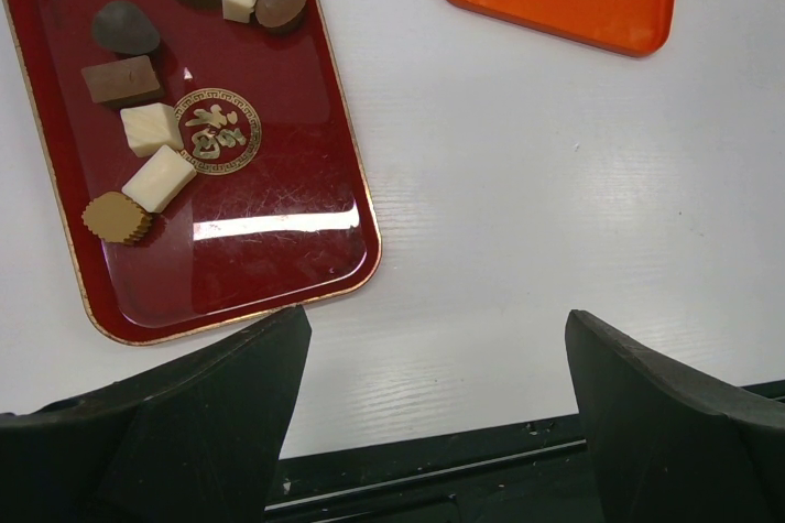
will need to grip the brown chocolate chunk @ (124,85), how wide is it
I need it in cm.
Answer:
Around 2.4 cm across.
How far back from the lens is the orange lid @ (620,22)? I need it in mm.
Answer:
Estimated at 365 mm.
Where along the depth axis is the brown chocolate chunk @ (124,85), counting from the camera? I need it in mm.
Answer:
Its depth is about 273 mm.
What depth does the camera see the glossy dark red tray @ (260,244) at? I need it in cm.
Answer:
The depth is 30.0 cm.
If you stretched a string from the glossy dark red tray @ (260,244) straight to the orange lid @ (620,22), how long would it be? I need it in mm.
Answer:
That's roughly 312 mm.
